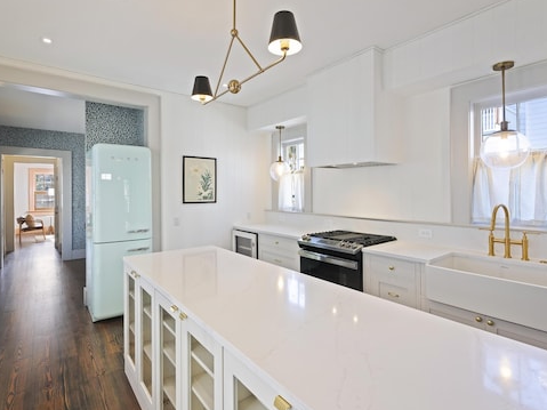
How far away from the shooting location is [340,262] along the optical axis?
9.03ft

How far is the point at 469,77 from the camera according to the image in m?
2.47

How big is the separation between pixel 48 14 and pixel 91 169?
157 centimetres

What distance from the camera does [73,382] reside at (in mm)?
2344

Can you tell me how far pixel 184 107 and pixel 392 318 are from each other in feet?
11.9

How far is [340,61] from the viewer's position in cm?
298

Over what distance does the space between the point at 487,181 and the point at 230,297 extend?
230cm

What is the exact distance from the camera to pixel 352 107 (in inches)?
115

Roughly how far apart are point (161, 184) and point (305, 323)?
320 cm

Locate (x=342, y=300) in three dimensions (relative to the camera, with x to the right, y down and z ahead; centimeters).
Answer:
(30, 42, 138)

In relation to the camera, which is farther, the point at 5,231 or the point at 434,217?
the point at 5,231

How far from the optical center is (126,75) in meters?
3.38

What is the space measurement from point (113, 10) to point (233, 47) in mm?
931

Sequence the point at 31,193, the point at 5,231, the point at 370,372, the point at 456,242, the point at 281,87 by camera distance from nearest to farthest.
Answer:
the point at 370,372 → the point at 456,242 → the point at 281,87 → the point at 5,231 → the point at 31,193

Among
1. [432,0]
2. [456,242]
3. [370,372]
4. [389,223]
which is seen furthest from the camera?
[389,223]

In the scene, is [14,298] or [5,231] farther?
[5,231]

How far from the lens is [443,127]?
9.03 feet

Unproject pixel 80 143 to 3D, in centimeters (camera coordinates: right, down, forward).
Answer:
(-437, -141, 726)

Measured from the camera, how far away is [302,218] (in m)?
4.16

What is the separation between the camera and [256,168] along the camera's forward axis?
473 cm

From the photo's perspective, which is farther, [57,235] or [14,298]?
[57,235]

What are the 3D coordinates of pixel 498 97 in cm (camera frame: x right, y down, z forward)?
(176, -84, 243)

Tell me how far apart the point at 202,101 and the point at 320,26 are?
1.11 metres
